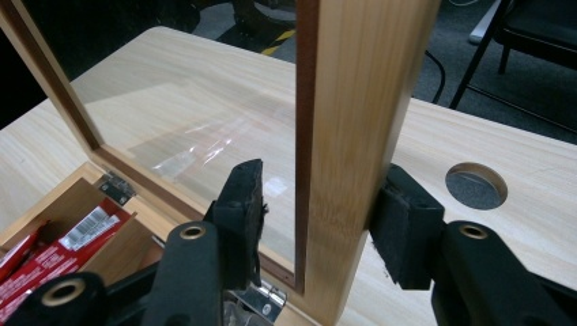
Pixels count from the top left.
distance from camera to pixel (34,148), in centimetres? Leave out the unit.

37.1

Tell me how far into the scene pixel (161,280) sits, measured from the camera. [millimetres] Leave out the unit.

54

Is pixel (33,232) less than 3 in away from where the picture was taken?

no

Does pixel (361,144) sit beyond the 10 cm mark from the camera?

no

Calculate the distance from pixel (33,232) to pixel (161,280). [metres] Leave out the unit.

0.217

